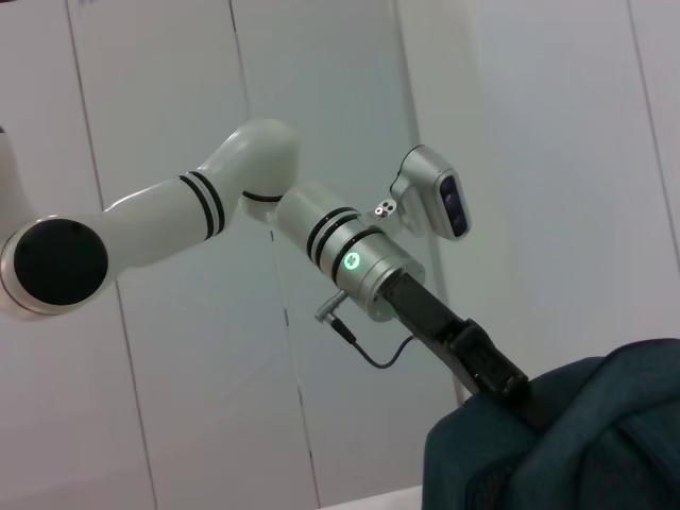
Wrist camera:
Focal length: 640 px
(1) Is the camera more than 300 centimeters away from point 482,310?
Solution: No.
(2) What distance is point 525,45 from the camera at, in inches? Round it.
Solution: 37 inches.
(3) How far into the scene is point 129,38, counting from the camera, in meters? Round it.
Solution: 1.54 meters.
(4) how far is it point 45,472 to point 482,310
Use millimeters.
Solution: 1082 millimeters.
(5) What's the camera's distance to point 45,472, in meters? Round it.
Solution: 1.52 meters.
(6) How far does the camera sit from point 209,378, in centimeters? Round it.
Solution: 152 centimeters.
